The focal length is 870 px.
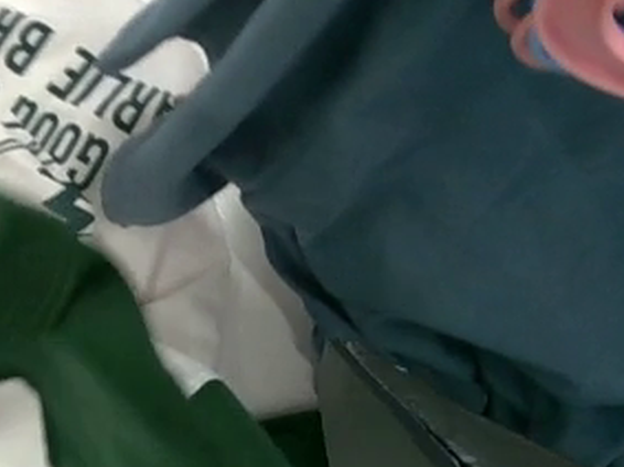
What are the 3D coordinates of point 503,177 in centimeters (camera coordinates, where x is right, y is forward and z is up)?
(6.5, 31.9, 2.0)

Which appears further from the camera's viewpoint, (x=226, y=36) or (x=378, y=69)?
(x=226, y=36)

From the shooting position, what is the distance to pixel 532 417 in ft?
1.41

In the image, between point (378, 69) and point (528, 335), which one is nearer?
point (378, 69)

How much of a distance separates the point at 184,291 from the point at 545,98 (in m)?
0.23

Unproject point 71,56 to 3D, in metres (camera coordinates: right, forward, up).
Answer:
(-0.124, 0.438, 0.092)

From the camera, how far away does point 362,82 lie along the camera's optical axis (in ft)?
0.89

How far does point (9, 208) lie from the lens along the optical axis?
0.628 feet

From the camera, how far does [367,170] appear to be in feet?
1.09

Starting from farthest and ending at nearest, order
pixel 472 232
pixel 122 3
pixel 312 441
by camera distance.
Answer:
pixel 122 3, pixel 312 441, pixel 472 232

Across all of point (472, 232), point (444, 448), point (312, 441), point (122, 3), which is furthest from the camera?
point (122, 3)

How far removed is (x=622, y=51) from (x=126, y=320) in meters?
0.13

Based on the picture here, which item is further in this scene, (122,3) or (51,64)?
(122,3)

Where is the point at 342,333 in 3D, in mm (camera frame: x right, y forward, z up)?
(14, 433, -49)

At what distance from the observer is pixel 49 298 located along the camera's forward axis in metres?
0.20

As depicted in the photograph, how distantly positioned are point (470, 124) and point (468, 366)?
0.18 metres

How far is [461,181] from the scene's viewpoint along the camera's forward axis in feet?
1.07

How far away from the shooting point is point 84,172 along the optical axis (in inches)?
16.88

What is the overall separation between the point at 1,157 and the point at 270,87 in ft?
0.65

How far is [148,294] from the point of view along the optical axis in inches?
17.69

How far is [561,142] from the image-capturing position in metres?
0.30

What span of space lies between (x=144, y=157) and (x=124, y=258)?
4.02 inches
